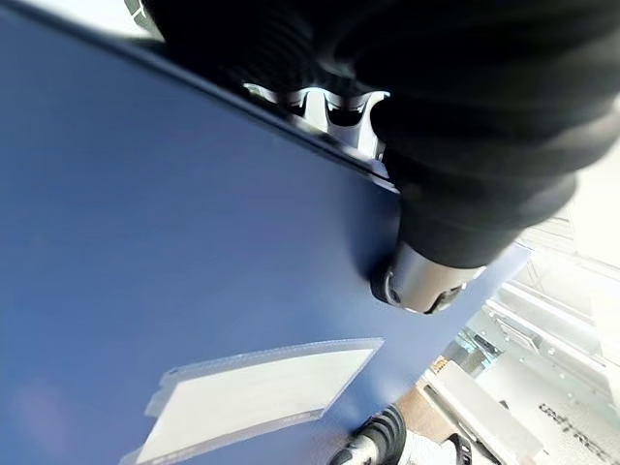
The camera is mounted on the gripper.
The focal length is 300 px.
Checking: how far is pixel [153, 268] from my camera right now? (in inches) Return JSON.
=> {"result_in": 3.2}
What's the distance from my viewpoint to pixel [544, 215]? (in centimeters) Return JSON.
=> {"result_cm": 6.5}
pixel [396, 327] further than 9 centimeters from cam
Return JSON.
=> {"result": true}
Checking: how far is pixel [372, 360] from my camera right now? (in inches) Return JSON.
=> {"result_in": 6.4}
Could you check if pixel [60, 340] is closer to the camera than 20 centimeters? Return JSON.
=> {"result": true}
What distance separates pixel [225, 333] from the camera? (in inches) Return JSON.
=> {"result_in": 3.8}
